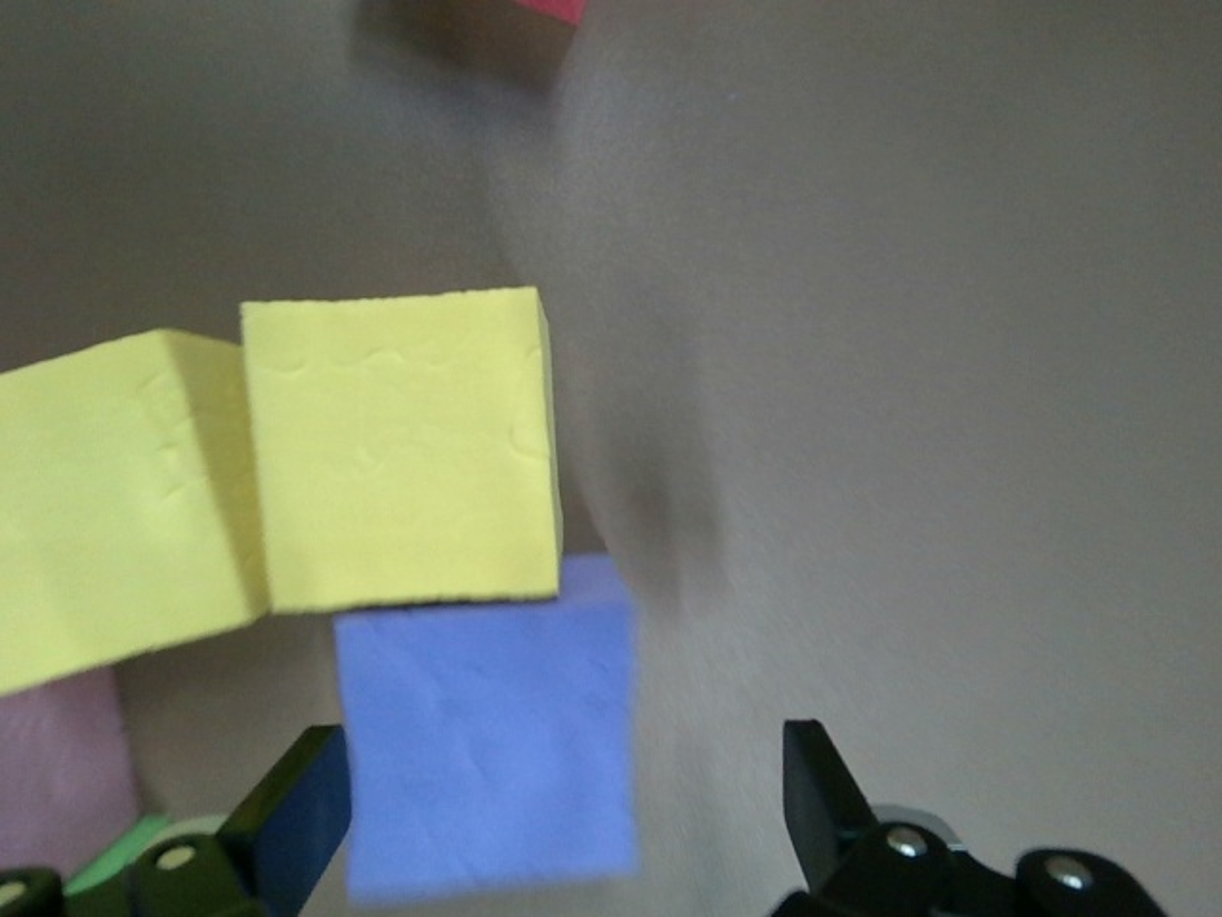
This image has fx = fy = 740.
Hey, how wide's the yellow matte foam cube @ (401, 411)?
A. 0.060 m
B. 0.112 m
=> A
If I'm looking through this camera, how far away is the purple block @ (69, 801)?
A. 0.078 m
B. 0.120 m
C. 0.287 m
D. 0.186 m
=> D
